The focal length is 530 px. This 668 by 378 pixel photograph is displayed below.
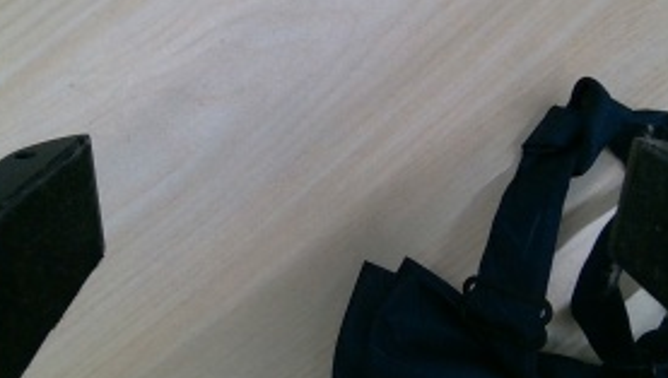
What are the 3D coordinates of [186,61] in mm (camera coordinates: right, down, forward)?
(-48, -41, 166)

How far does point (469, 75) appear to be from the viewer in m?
0.160

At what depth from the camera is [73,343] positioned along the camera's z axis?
0.529 feet

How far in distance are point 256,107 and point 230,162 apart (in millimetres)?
19

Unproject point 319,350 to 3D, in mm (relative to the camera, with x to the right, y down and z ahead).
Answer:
(-4, 47, 157)

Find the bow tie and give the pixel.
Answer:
(483, 345)

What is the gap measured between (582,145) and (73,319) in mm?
158

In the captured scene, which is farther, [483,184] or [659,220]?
[483,184]

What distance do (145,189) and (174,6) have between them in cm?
6.1

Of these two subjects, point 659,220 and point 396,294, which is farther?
point 396,294

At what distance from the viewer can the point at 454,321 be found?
14.6cm

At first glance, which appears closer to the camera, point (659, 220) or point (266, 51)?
point (659, 220)

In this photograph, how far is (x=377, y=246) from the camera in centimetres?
15.8

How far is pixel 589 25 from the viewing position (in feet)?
0.520

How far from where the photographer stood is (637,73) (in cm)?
15.6

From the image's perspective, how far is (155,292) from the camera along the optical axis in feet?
0.529

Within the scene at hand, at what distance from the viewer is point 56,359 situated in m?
0.161

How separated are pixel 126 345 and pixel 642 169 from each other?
0.145m
